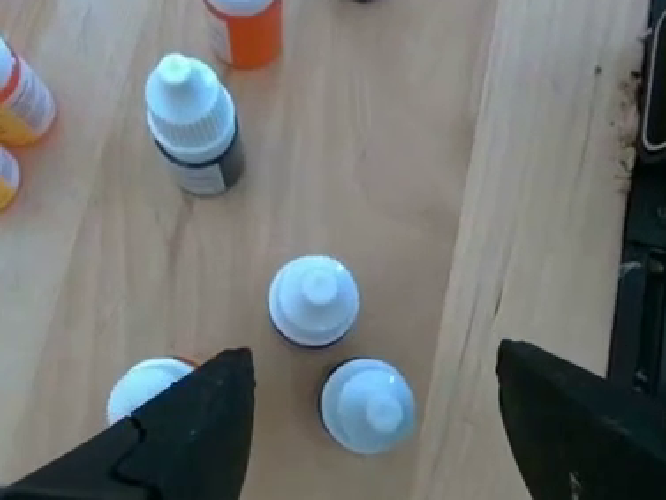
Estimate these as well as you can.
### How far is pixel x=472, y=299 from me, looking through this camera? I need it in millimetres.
about 151 mm

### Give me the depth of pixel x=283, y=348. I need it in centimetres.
about 14.4 cm

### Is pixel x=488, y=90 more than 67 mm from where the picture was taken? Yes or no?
yes

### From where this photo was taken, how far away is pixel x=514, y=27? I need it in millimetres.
about 167 mm

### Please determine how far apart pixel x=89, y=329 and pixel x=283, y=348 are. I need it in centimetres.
about 4.9 cm

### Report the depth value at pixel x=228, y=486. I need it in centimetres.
about 8.8 cm

